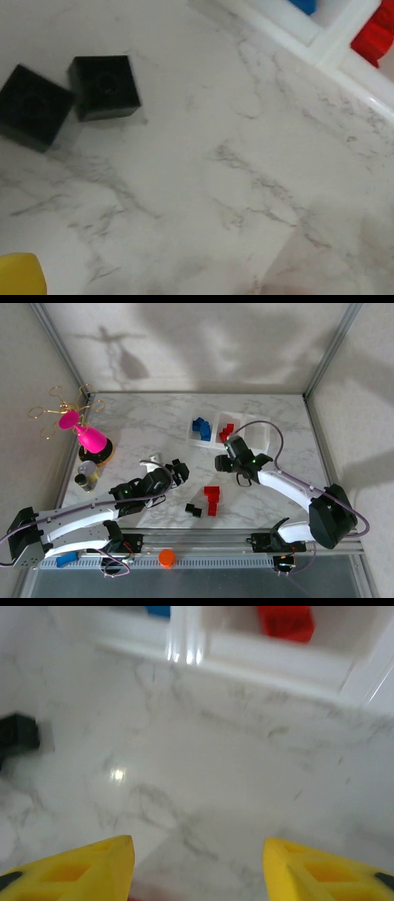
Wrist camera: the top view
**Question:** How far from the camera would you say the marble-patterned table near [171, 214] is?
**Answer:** around 25.3 centimeters

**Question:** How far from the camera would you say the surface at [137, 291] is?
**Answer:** around 23.1 centimeters

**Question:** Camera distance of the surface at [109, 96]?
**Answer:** around 22.8 centimeters

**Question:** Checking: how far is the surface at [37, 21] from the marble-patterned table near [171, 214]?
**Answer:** around 13.8 centimeters

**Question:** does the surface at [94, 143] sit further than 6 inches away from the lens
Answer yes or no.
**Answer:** yes

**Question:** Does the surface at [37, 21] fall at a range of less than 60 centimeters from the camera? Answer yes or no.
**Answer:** yes

